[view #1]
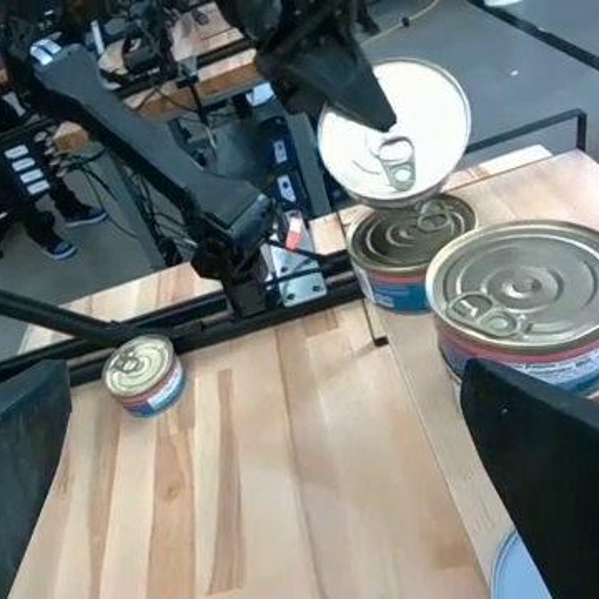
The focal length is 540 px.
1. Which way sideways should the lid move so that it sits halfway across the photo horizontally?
Left
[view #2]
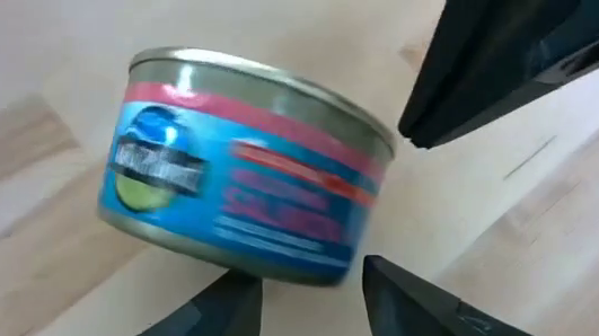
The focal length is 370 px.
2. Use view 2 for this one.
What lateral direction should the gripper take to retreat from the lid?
Right
